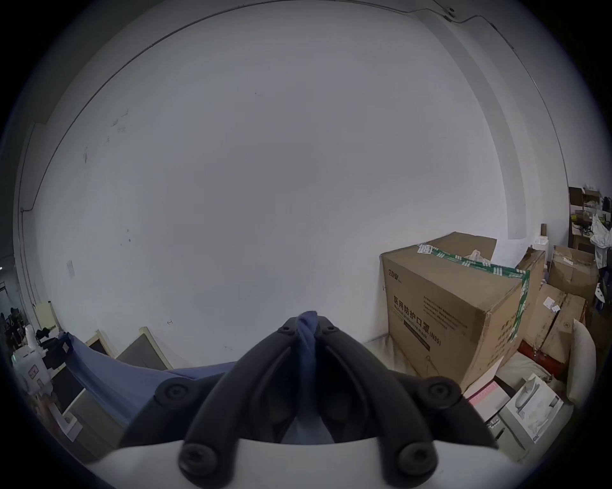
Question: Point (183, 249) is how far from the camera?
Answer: 76.4 cm

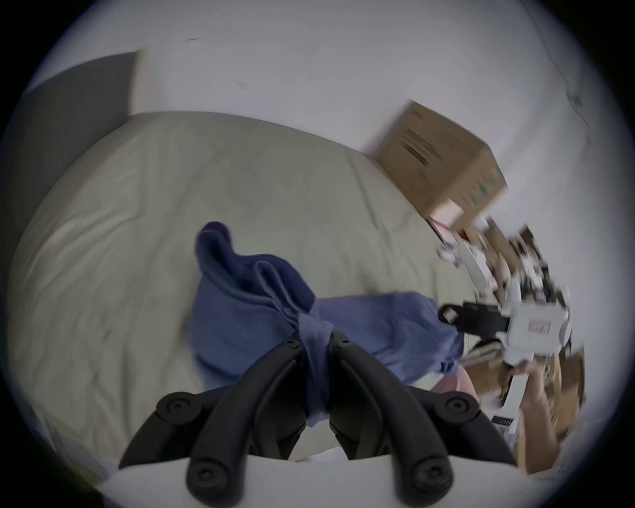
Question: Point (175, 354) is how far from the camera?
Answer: 16.5 cm

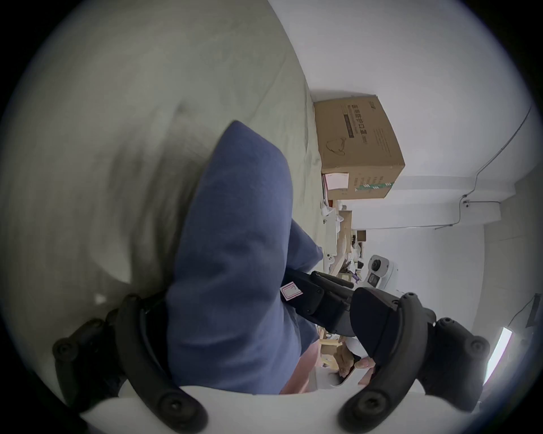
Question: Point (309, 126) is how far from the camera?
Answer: 51.3 cm

